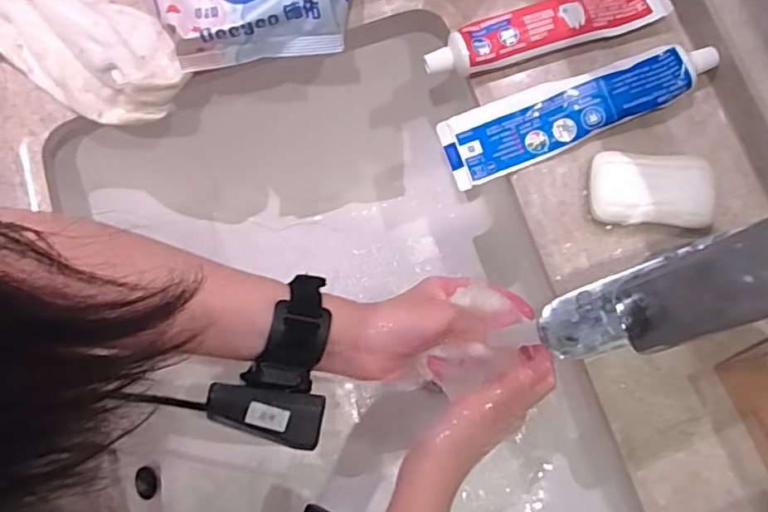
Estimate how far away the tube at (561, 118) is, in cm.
40.5
